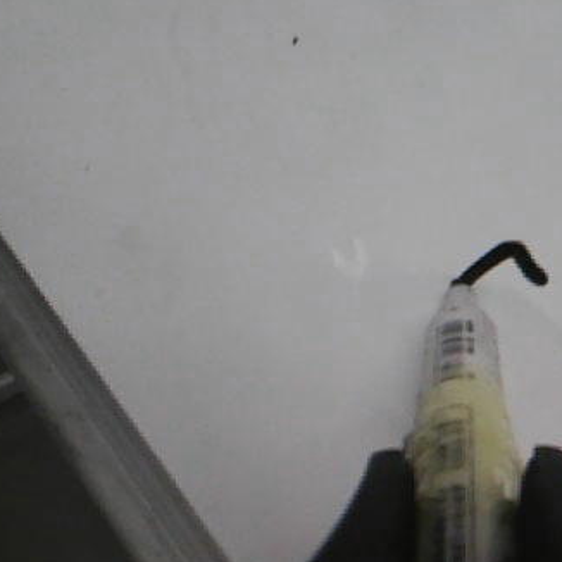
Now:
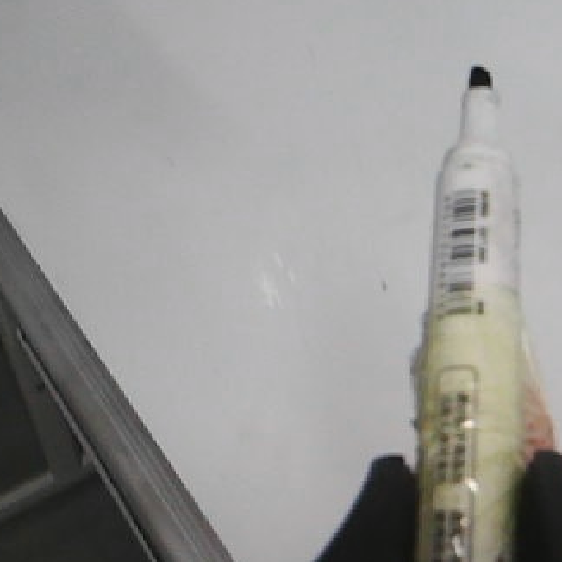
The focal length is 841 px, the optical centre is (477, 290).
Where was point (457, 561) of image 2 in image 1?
moved
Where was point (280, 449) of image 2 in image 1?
[140, 219]
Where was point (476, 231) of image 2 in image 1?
moved
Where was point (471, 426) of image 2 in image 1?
moved
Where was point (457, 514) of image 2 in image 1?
moved
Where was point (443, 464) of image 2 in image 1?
moved
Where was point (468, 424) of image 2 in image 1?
moved
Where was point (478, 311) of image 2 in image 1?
moved
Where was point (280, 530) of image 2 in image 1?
[145, 324]
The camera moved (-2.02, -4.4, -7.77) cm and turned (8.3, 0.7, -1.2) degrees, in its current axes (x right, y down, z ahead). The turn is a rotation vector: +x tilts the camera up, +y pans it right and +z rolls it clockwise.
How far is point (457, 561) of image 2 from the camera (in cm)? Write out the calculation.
Match in image 1: it moved, so can't triangulate
Depth by eye ≈ 9.8 cm
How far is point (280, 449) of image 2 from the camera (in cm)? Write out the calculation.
Match in image 1: (140, 219)
Lens distortion: small
With the camera's turn undone = (140, 219) rotated by (-8.3, -0.7, 1.2) degrees = (129, 334)
Shift in x = 129 - 280 = -151 px
Pixels from centre = 129 - 477 = -348 px
Depth = (focal length × move right - pixels from centre × move ahead) / shift = (841 × (-2.02) - (-348) × (-7.77)) / (-151) = (-1698.82 - 2703.96) / (-151) = -4402.78 / (-151) = 29.2 cm
